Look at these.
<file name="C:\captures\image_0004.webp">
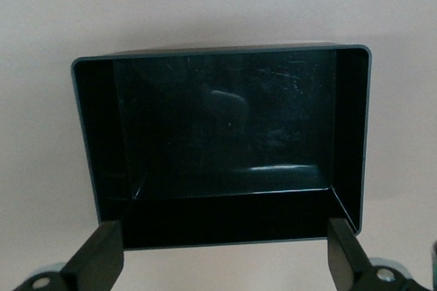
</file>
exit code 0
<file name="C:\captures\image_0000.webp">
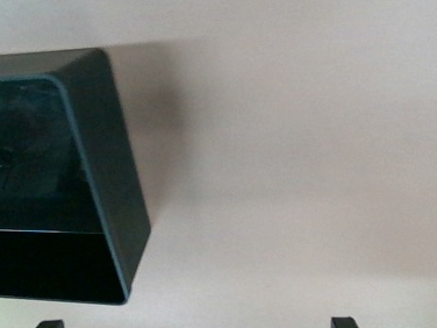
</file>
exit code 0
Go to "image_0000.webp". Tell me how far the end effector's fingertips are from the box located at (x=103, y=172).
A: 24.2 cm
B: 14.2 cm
A
